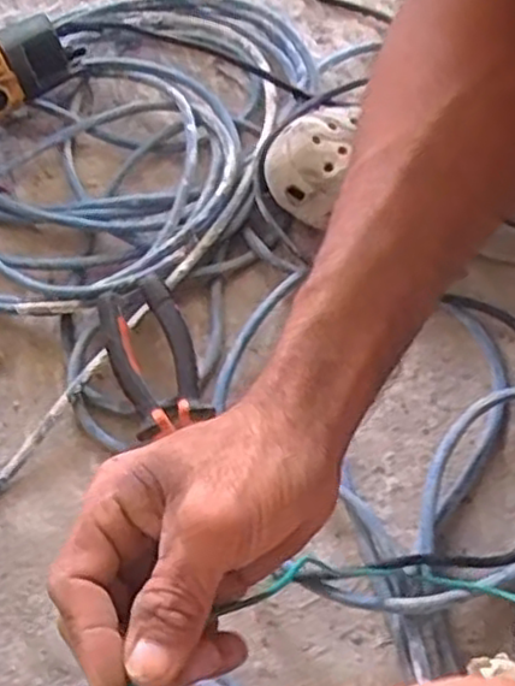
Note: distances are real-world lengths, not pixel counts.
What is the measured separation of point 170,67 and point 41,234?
198 mm

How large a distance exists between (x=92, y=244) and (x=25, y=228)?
0.220ft

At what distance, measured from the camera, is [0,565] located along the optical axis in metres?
0.495

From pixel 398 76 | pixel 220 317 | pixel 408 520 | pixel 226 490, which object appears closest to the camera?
pixel 226 490

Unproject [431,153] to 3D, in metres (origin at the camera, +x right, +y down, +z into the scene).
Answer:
(0.067, -0.075, 0.330)

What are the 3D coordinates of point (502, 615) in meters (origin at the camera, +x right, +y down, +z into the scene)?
(0.149, 0.170, 0.510)

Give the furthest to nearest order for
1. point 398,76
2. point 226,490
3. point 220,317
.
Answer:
point 220,317 > point 398,76 > point 226,490

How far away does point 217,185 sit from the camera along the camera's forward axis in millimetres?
611

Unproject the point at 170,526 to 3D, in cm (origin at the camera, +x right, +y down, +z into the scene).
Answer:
(-3.1, 6.5, 27.6)

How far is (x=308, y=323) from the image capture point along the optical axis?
321 millimetres

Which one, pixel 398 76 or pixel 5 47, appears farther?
pixel 5 47

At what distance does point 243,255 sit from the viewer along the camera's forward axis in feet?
2.002

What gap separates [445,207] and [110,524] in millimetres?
184

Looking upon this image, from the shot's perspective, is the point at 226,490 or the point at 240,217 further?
the point at 240,217

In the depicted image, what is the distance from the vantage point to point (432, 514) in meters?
0.519

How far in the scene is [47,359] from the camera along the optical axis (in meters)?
0.574

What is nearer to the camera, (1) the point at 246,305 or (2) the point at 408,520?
(2) the point at 408,520

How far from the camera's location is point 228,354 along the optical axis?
1.861ft

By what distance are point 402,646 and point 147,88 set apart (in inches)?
19.05

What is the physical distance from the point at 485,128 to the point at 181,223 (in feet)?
1.002

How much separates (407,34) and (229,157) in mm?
284

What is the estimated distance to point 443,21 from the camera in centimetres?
33.1

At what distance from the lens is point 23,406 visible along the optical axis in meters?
0.551
